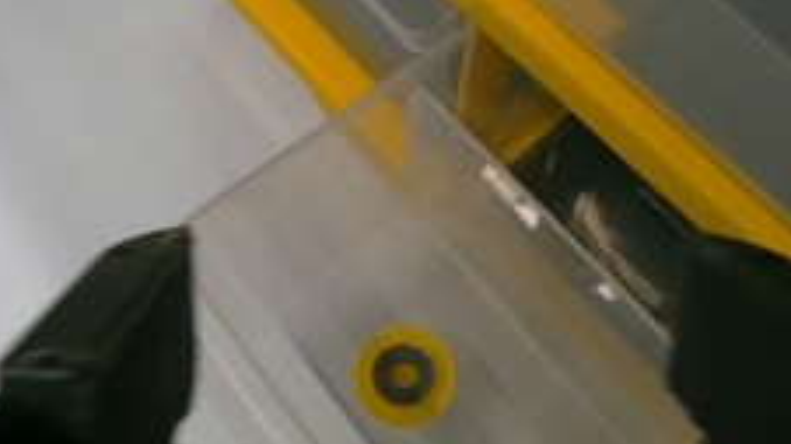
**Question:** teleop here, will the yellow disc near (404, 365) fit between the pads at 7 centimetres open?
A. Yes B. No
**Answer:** A.

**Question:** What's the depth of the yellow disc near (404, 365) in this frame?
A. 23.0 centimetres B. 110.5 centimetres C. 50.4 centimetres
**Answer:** A.

